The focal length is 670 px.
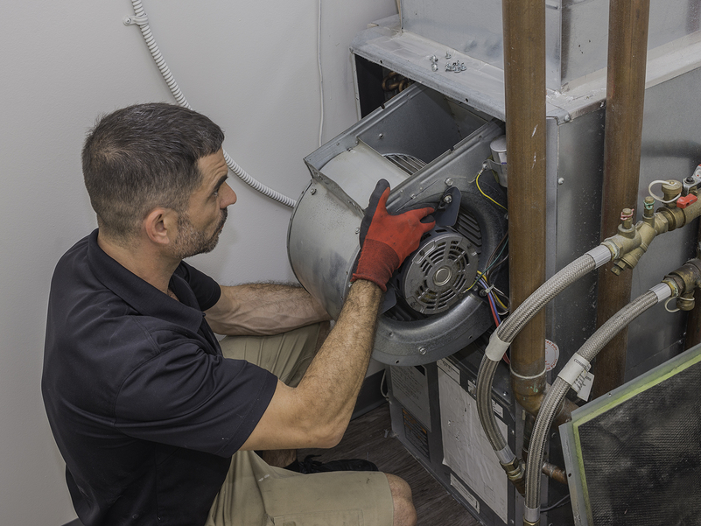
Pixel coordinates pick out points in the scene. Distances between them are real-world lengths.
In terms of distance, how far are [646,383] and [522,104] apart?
1.47ft

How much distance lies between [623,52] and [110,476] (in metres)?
0.99

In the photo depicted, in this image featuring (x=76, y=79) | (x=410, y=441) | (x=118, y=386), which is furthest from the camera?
(x=410, y=441)

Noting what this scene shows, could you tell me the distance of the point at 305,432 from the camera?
1.04 meters

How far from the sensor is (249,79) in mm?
1322

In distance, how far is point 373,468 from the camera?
1.60 m

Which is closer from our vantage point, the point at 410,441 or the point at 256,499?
the point at 256,499

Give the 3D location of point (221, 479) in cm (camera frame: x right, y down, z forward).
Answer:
(-23, 39, 120)

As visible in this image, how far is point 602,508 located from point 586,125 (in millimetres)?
567

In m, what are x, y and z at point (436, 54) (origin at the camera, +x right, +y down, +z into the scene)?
(0.15, -0.37, 1.20)

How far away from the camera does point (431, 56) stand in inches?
46.0

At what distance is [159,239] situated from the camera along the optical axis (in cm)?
105

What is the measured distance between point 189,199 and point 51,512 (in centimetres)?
93

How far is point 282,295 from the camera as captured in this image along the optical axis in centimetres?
149

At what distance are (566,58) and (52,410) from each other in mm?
954

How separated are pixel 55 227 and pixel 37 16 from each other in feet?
1.23

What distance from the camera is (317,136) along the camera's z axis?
57.4 inches

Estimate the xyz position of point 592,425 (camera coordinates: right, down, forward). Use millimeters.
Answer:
(344, 232, 959)

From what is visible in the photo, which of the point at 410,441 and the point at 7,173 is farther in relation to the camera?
the point at 410,441

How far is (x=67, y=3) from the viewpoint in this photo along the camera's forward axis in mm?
1118

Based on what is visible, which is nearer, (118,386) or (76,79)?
(118,386)

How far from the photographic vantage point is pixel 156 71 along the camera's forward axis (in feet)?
4.04

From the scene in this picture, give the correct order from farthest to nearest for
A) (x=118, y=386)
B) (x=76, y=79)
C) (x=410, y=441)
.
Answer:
(x=410, y=441) > (x=76, y=79) > (x=118, y=386)
